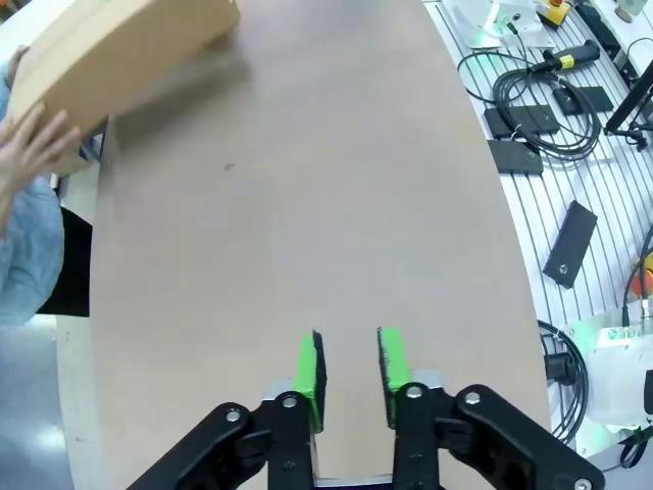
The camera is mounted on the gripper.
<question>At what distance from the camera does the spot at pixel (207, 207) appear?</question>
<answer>48.0 cm</answer>
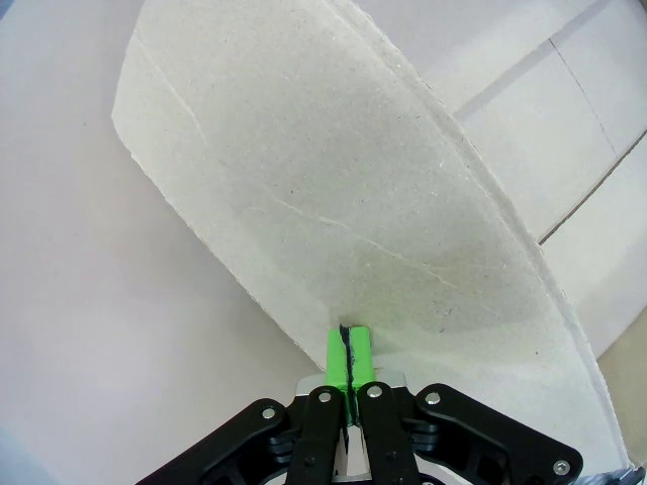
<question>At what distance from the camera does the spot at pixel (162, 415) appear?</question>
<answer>22.8 cm</answer>
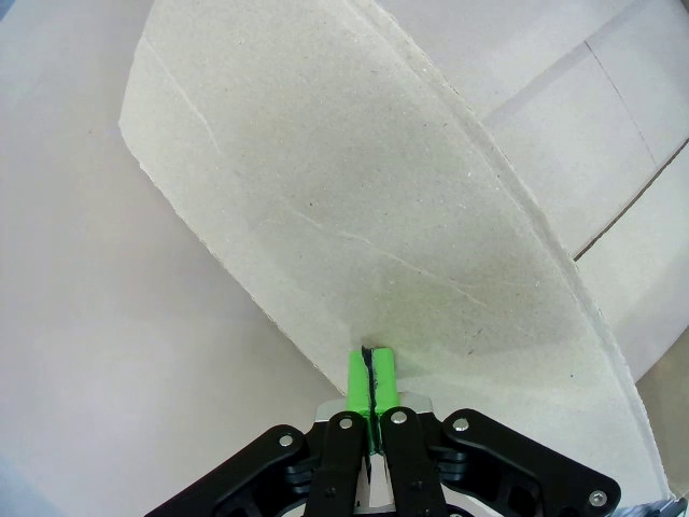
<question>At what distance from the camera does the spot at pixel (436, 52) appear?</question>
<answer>17.1 cm</answer>
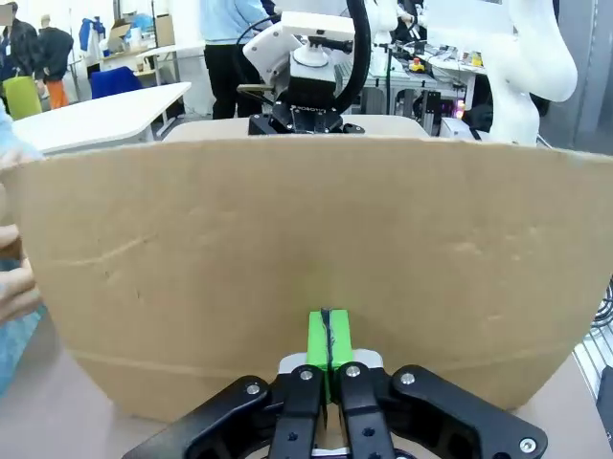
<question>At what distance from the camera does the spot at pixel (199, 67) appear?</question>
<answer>327.2 cm</answer>
